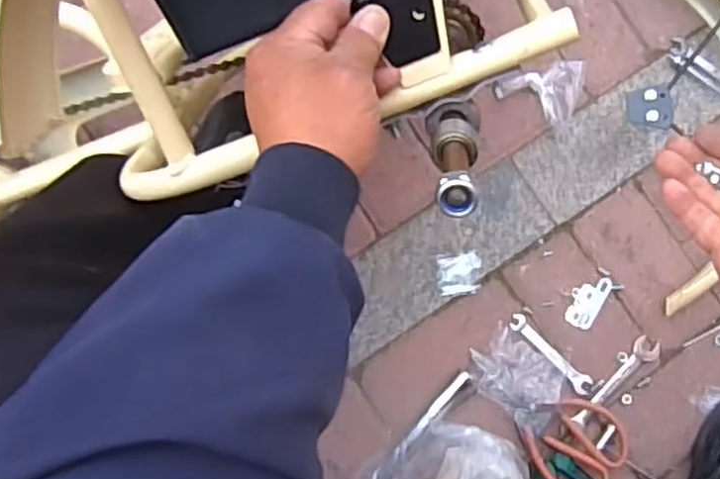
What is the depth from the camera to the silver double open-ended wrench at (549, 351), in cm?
82.3
